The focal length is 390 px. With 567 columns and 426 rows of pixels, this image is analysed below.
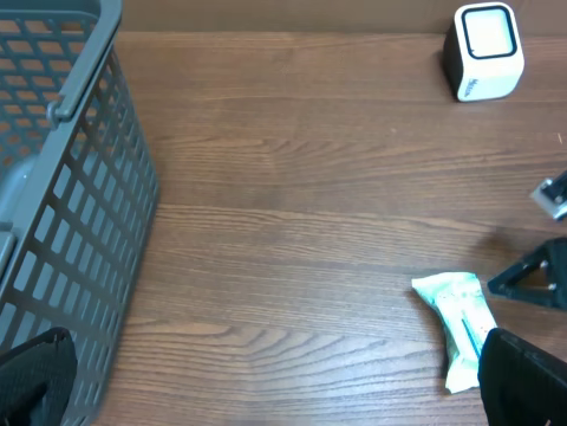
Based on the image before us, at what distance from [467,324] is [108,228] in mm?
389

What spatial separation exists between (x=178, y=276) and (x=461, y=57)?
20.14 inches

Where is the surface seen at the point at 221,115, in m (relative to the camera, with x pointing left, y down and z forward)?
(0.101, -0.157, 0.617)

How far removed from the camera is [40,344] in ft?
0.26

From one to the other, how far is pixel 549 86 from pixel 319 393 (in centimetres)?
58.7

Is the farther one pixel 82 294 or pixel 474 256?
pixel 474 256

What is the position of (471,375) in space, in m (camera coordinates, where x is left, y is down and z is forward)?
(-0.044, 0.038, 0.091)

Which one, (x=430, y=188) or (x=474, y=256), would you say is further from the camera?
(x=430, y=188)

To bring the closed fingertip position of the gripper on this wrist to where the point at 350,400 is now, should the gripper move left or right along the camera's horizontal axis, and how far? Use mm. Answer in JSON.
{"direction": "right", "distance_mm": 77}

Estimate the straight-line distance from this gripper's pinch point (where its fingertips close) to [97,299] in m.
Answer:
0.32

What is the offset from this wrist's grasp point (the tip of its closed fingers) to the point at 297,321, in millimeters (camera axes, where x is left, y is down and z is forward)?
(-20, 96, 368)

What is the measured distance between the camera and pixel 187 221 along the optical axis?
530 millimetres

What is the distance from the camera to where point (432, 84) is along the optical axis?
2.068 ft

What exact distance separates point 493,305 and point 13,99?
64.3 cm

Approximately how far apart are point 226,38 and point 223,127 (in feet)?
0.69

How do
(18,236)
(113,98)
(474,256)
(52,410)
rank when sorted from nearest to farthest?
(52,410), (18,236), (113,98), (474,256)

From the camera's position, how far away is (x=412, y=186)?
0.54 m

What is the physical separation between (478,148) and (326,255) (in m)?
0.28

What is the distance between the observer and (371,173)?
55.6 centimetres

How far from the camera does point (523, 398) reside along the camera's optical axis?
0.07 m

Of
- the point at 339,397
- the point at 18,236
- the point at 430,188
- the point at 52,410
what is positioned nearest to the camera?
the point at 52,410

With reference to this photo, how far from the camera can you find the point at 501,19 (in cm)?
57.5

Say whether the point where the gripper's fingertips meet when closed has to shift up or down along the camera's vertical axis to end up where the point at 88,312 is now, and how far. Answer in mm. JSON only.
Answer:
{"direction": "down", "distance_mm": 57}

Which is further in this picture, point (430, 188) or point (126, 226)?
point (430, 188)

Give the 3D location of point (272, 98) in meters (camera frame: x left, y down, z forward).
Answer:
(0.019, -0.187, 0.629)

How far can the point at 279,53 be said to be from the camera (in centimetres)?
67.9

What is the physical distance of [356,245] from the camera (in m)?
0.51
